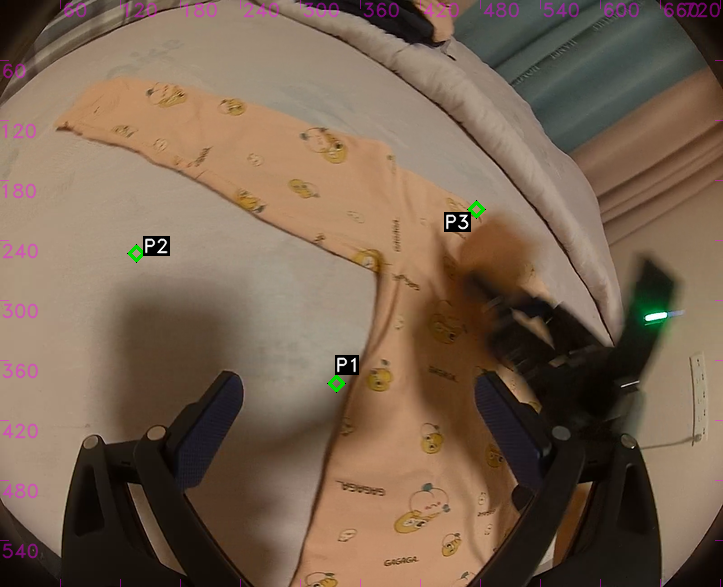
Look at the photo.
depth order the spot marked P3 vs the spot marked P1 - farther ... The spot marked P3.
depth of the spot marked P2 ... 4.8 inches.
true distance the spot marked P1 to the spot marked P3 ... 11.4 inches.
